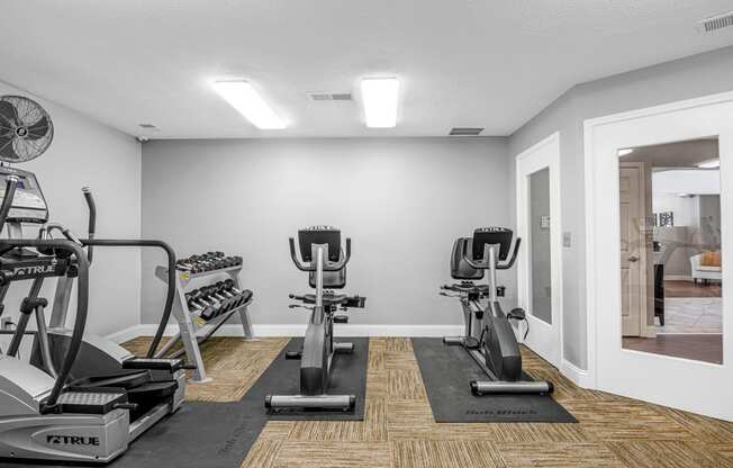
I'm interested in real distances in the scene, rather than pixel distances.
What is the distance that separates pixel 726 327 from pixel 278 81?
151 inches

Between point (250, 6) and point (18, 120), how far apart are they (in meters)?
1.71

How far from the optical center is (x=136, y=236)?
16.6 ft

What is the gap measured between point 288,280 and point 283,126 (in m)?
1.93

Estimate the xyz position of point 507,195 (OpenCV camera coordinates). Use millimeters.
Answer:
(1827, -502, 5070)

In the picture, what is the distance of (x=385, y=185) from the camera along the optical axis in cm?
508

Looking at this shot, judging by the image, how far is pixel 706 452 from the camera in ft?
7.72

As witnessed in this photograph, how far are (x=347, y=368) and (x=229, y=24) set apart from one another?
306 cm

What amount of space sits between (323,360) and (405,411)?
0.72m

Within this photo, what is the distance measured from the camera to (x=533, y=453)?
2350mm

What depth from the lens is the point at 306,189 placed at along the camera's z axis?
16.8 feet

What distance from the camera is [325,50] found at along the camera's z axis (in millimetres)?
2742

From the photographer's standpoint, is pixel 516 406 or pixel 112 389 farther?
pixel 516 406

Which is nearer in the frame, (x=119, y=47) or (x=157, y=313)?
(x=119, y=47)

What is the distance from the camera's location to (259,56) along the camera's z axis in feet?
9.30

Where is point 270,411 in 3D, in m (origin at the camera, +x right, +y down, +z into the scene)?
(-0.72, 1.32, 2.92)

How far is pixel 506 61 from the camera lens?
2932 millimetres

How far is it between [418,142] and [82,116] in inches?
150

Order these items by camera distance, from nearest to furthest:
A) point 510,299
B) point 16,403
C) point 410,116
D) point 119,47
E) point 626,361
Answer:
point 16,403
point 119,47
point 626,361
point 410,116
point 510,299

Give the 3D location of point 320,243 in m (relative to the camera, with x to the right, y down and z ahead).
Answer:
(-0.40, 0.08, 3.42)

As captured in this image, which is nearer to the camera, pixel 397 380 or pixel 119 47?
pixel 119 47

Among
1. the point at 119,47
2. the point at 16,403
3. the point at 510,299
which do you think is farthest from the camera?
the point at 510,299

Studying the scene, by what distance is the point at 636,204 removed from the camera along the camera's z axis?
320 cm
